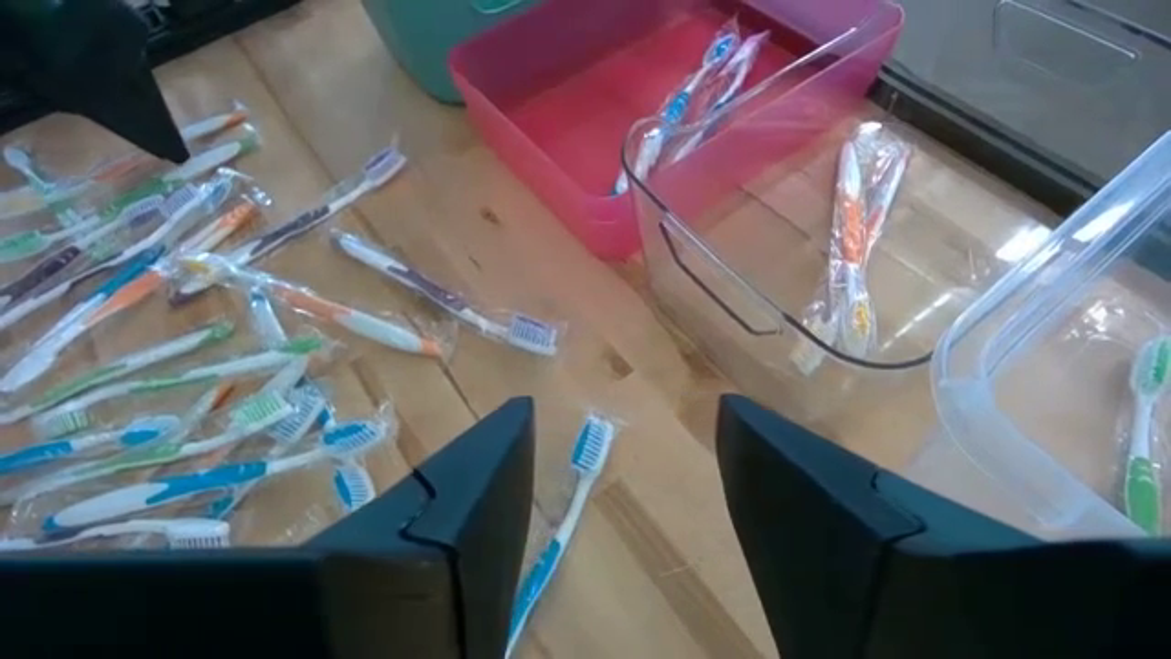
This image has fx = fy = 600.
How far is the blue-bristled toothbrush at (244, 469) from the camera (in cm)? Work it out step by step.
Real size ≈ 18.4 cm
Opposite edges: (42, 528), (385, 429)
Size in the image = √((385 - 42)² + (528 - 429)²) = 357 px
Depth = focal length × real size / size in the image = 600 × 18.4 / 357 = 30.9 cm
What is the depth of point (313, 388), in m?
0.338
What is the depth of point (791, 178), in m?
0.400
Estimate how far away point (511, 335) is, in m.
0.350
